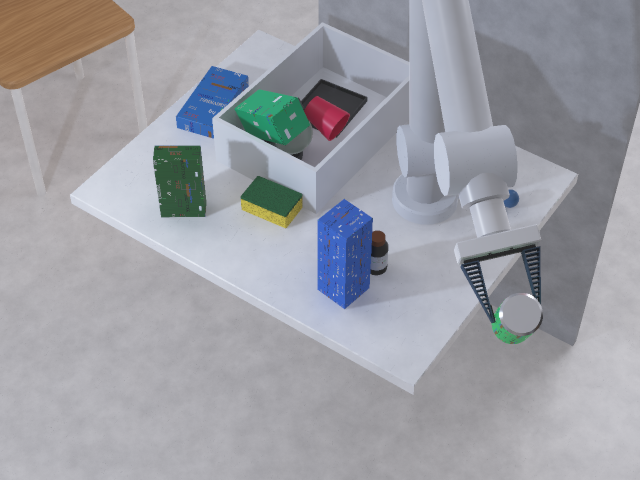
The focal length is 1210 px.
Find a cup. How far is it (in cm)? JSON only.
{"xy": [326, 117], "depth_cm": 246.1}
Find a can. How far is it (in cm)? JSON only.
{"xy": [517, 318], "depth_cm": 182.5}
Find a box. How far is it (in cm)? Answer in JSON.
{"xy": [210, 100], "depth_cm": 261.3}
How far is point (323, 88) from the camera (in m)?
2.682
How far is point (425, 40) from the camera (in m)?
2.182
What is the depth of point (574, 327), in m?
3.264
